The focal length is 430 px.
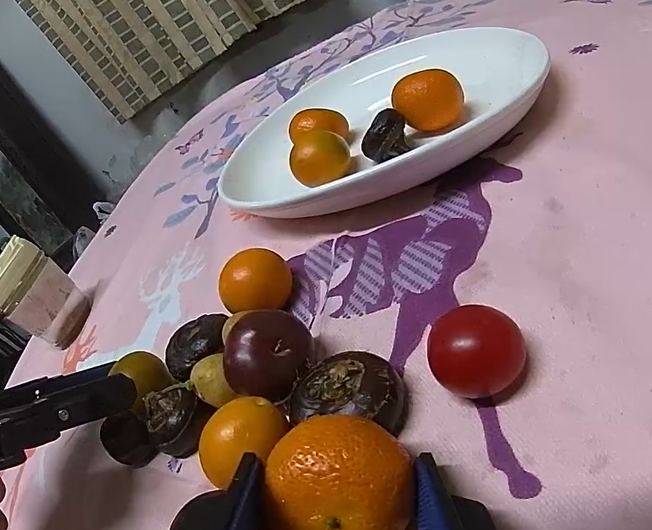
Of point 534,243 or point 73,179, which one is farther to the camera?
point 73,179

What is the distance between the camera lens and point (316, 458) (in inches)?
3.93

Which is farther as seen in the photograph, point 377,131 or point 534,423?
point 377,131

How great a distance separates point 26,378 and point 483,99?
551 mm

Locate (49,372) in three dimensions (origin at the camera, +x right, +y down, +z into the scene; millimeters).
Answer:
(-300, 99, 382)

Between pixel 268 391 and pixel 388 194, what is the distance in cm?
11.7

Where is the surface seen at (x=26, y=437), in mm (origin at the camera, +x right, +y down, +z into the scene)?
(-129, 65, 138)

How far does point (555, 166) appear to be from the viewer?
0.184 m

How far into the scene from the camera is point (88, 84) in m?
1.211

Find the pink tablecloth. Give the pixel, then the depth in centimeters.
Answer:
(650,245), 12.7 centimeters

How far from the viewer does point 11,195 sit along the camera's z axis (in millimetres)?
1472

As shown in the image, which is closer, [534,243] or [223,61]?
[534,243]

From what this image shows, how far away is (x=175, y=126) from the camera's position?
1.388 m

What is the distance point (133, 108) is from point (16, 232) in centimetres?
94.0

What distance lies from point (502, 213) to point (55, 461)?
1.103ft

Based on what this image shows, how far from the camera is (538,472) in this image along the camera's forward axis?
0.099 meters

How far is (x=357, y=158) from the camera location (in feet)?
0.947

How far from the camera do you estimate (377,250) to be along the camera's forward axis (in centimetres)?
20.6
